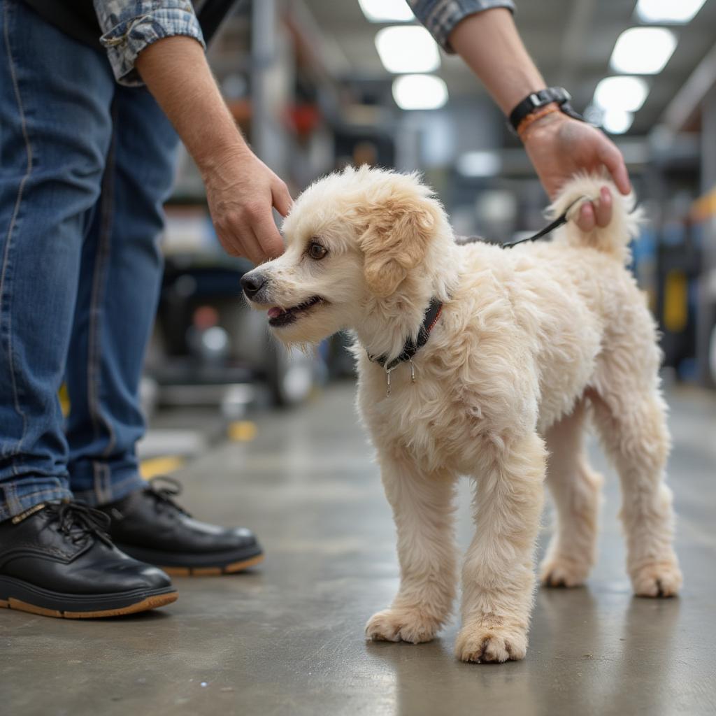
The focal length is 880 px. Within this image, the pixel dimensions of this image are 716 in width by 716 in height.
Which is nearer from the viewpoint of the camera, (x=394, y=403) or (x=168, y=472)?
(x=394, y=403)

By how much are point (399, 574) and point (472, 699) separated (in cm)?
68

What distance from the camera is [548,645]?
1.52 m

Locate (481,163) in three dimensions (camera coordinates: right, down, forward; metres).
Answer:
(2.04, -3.21, 14.59)

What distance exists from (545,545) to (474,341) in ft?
3.70

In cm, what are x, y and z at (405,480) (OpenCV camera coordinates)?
(9, 23, 166)

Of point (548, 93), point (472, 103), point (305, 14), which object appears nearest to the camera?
point (548, 93)

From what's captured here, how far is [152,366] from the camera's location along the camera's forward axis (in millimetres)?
6887

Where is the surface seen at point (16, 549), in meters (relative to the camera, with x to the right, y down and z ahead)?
(-0.66, 0.37, 1.71)

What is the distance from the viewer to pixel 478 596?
150 cm

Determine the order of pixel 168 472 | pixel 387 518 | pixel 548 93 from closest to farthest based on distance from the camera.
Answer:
pixel 548 93
pixel 387 518
pixel 168 472

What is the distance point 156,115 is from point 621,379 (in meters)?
1.28

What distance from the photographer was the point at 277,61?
7.42 m

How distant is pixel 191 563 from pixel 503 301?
1.04 metres

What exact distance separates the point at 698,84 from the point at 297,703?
11285 millimetres

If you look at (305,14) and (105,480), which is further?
(305,14)

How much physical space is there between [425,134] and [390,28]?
173 inches

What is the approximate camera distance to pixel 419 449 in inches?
62.6

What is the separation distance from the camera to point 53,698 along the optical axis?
1215mm

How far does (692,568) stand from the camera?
2146 millimetres

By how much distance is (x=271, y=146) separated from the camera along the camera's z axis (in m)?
6.88

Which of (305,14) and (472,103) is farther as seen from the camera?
(472,103)

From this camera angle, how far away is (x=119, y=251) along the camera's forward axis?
7.08 ft
